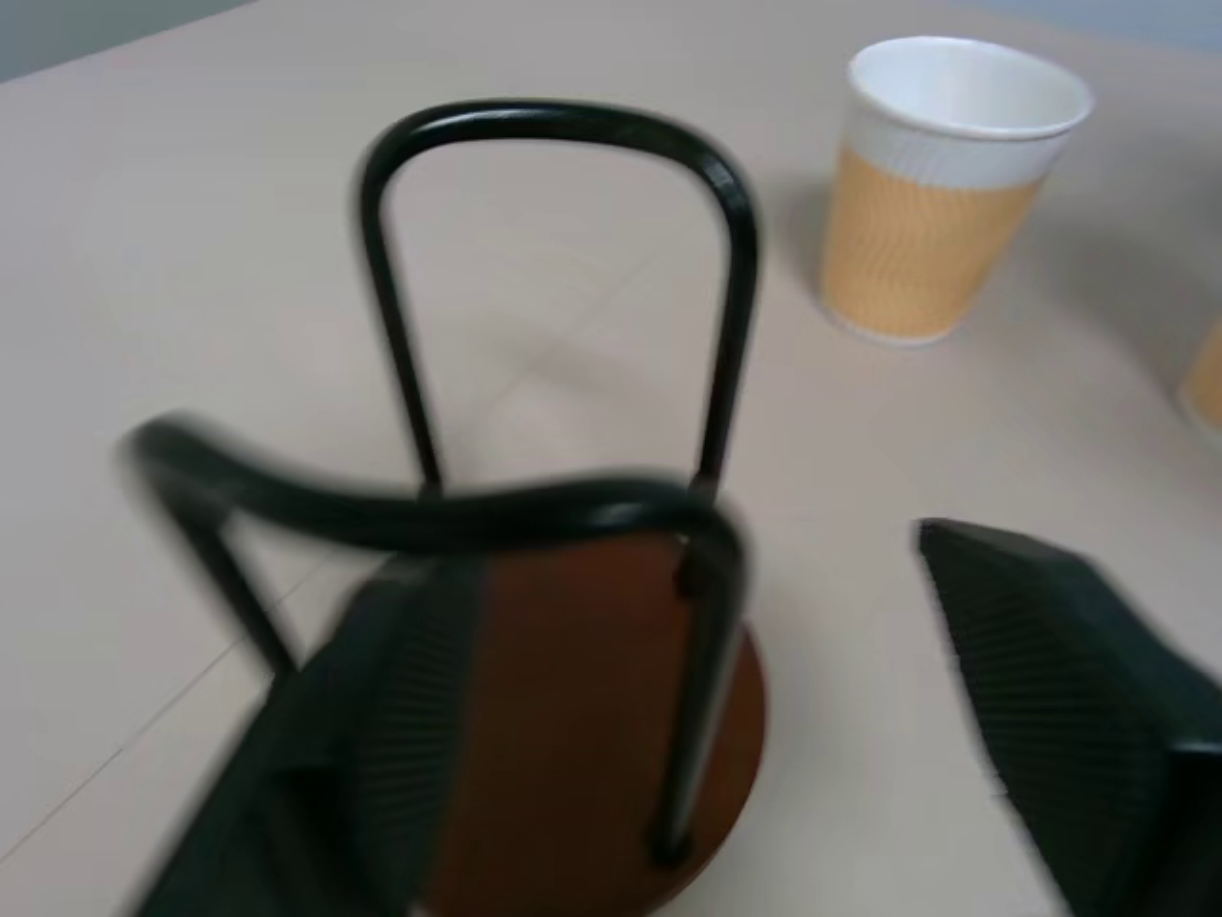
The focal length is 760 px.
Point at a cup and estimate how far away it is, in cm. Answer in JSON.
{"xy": [927, 230], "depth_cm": 24.4}
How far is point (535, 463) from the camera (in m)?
0.24
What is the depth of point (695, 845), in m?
0.14
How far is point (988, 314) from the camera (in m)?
0.30
